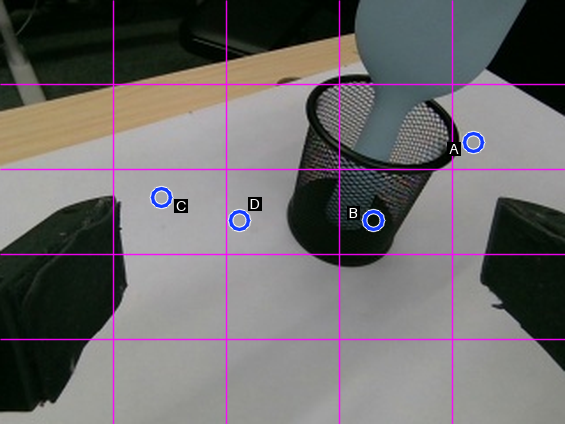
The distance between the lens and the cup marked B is 0.237 m.
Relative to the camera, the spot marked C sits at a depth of 0.288 m.
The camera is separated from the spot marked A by 0.396 m.
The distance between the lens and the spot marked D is 0.285 m.
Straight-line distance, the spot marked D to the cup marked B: 0.101 m.
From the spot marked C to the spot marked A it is 0.315 m.
